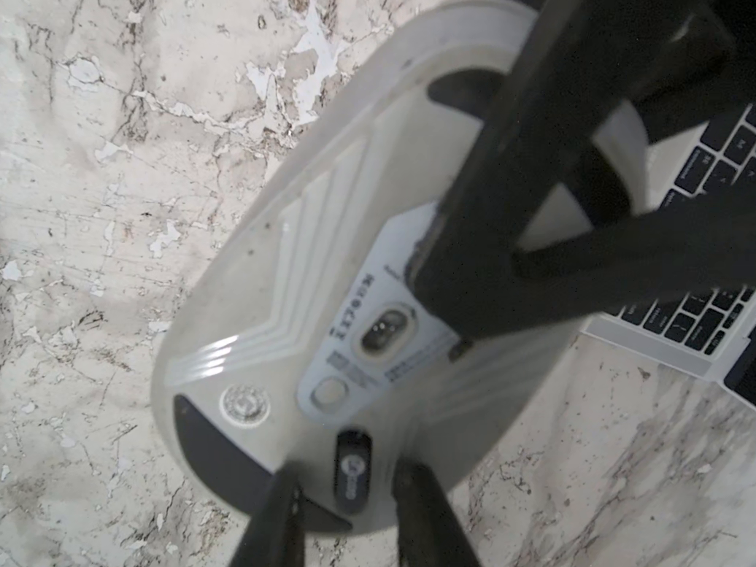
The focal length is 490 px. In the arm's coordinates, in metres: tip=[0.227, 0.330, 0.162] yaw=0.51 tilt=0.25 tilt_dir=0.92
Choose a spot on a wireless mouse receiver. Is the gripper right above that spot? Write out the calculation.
Wireless mouse receiver: at (352, 469)
Going straight down, the gripper lands at: (341, 501)
Error right in the image ≈ 0.001 m
Error up in the image ≈ 0.011 m
Image right, in the arm's axes = (cos(yaw), sin(yaw)) = (cos(0.51), sin(0.51)) = (0.873, 0.488)
Image up, in the arm's axes = (-sin(yaw), cos(yaw)) = (-0.488, 0.873)
Move = error right × image right + error up × image up = 0.001 × (0.873, 0.488) + 0.011 × (-0.488, 0.873) = (-0.004, 0.010) m
Target = tip + move = (0.227, 0.330) + (-0.004, 0.010) = (0.223, 0.340) m
Length of the move = √((-0.004)² + 0.010²) = 0.011 m
Lined up (within 0.02 m)? 0.011 < 0.02, so yes
